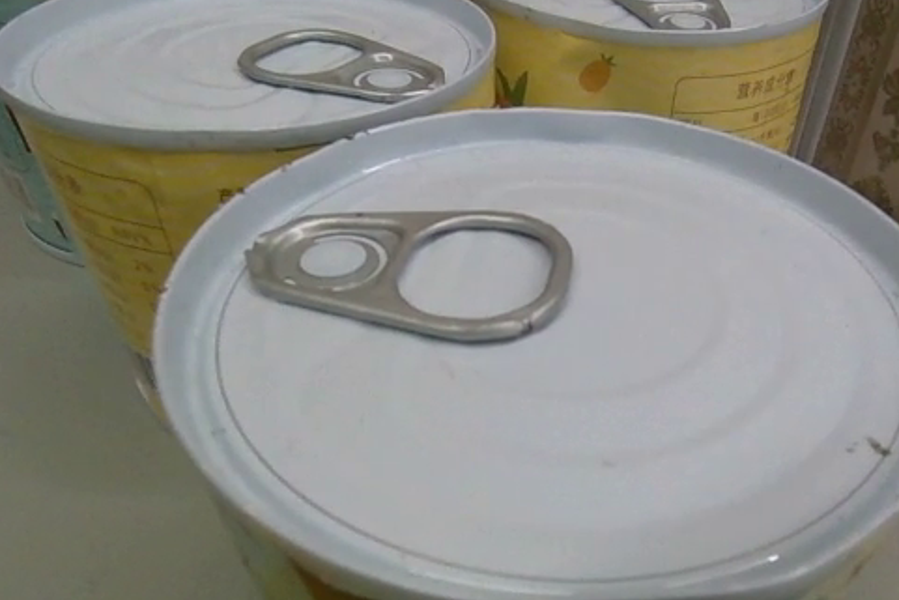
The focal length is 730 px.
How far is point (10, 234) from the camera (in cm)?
17.6
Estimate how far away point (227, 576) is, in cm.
11.3
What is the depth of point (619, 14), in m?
0.138
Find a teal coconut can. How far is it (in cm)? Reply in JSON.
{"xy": [559, 404], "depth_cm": 5.9}
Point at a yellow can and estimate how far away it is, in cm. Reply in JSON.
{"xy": [696, 30], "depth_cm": 12.5}
